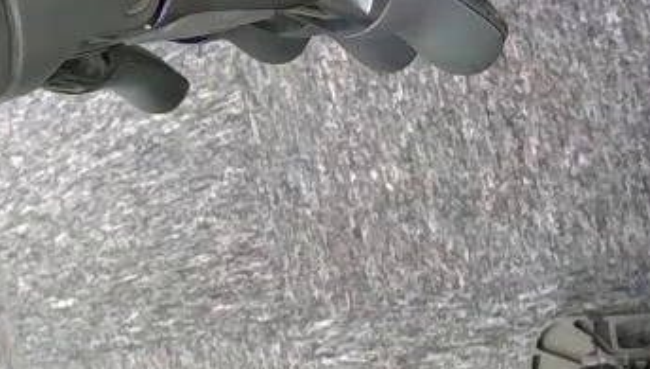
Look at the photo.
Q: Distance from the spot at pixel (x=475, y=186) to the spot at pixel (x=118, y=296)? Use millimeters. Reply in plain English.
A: A straight line from the spot at pixel (x=118, y=296) to the spot at pixel (x=475, y=186) would be 433mm long.
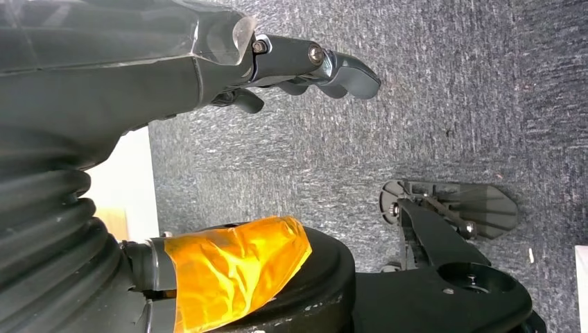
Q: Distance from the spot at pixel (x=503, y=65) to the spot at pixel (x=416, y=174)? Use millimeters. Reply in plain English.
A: A straight line from the spot at pixel (x=416, y=174) to the spot at pixel (x=503, y=65) would be 229mm long.
